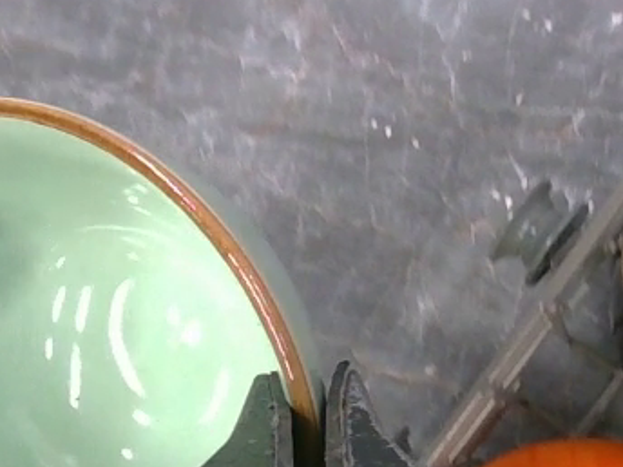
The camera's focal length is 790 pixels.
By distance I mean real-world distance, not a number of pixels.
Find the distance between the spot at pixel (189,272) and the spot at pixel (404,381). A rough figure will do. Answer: Roughly 17 cm
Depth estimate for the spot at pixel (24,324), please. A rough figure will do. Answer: Roughly 18 cm
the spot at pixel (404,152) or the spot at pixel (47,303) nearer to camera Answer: The spot at pixel (47,303)
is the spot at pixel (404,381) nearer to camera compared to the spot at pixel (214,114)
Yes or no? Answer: Yes
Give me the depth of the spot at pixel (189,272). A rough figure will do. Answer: Roughly 17 cm
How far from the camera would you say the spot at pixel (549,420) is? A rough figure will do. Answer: Roughly 29 cm
